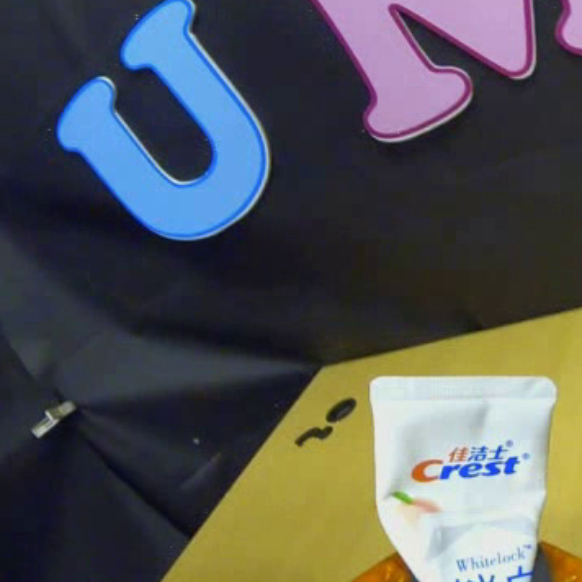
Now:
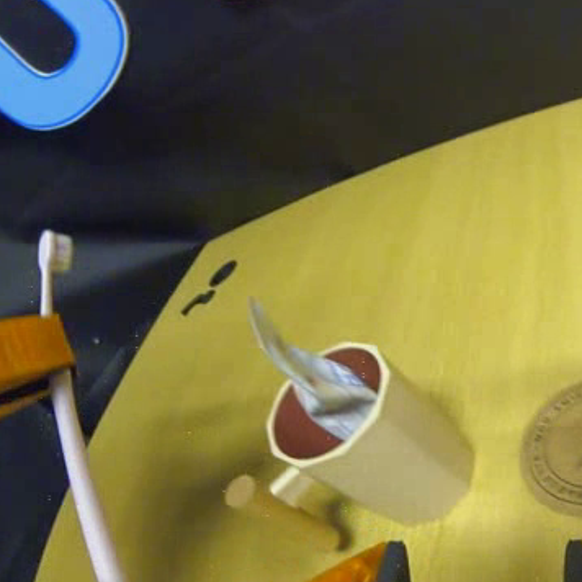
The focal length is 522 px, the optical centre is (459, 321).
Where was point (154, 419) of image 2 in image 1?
[250, 546]
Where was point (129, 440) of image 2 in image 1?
[221, 564]
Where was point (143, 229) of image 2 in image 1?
[259, 346]
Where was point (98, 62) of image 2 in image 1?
[236, 182]
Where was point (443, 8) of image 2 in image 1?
out of view
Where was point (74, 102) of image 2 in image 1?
[208, 218]
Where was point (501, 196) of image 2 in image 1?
out of view
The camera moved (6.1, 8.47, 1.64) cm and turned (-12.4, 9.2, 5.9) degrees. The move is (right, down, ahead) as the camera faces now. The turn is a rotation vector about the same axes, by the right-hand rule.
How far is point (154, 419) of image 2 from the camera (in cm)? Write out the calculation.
In image 1: (250, 546)
Lens distortion: too large to triangulate
Estimated depth: about 56.9 cm
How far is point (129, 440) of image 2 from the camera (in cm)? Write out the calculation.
In image 1: (221, 564)
Lens distortion: too large to triangulate
Estimated depth: about 57.0 cm
